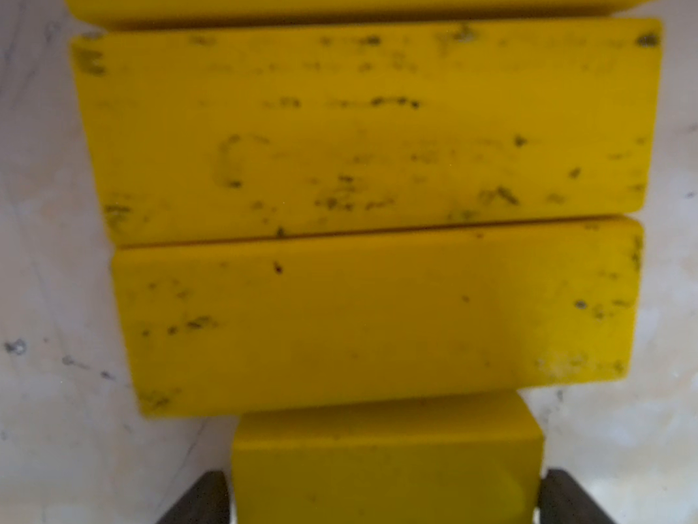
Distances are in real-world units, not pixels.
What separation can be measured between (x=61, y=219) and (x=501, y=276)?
8.1cm

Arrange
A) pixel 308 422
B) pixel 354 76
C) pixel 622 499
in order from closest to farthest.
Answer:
pixel 354 76 → pixel 308 422 → pixel 622 499

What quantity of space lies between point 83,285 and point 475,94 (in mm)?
79

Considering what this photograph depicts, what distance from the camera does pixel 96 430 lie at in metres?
0.098

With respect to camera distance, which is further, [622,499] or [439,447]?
[622,499]

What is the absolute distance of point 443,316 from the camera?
0.076m

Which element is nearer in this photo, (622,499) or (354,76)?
(354,76)

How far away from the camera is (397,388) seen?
80 mm

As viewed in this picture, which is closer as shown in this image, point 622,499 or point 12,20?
point 12,20

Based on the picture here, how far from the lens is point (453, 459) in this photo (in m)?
0.083

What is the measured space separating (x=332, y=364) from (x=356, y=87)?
0.043 meters

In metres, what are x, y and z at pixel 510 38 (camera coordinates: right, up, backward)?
(0.025, 0.032, -0.064)

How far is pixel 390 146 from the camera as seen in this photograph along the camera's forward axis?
0.223ft

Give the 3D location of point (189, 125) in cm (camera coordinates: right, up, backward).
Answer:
(-2.4, 1.9, -6.7)

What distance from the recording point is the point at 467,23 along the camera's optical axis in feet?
0.209

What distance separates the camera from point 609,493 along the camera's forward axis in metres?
0.106

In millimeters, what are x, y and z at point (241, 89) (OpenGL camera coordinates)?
(-16, 24, -66)

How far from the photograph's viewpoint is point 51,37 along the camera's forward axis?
77mm

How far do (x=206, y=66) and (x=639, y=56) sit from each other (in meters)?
0.066

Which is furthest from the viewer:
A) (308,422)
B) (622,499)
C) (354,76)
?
(622,499)

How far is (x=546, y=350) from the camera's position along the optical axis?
7.8 centimetres

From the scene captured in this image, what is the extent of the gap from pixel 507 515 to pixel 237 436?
0.178 ft

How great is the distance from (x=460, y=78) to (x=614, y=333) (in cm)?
5.1
